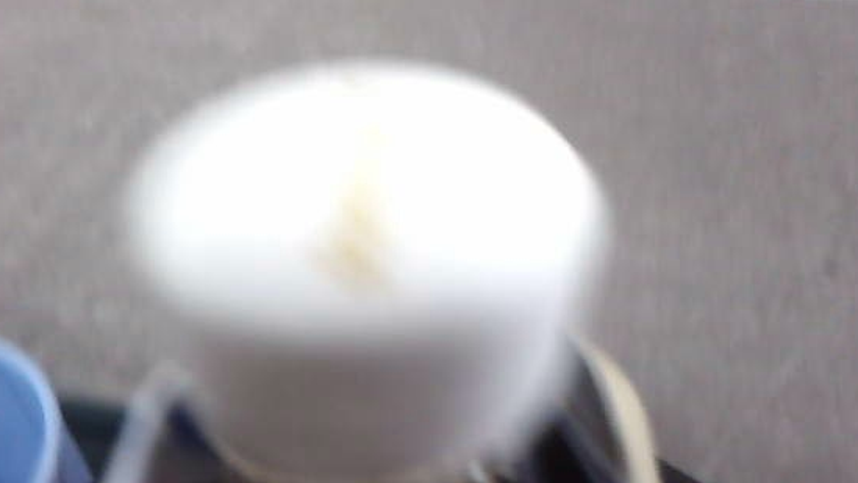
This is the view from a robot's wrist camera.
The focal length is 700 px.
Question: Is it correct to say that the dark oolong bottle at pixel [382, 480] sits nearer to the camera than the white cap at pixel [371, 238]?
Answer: yes

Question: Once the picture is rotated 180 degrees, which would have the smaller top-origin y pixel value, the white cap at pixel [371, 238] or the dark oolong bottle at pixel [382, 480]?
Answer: the dark oolong bottle

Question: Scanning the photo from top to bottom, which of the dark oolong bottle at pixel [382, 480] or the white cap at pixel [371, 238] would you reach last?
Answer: the dark oolong bottle

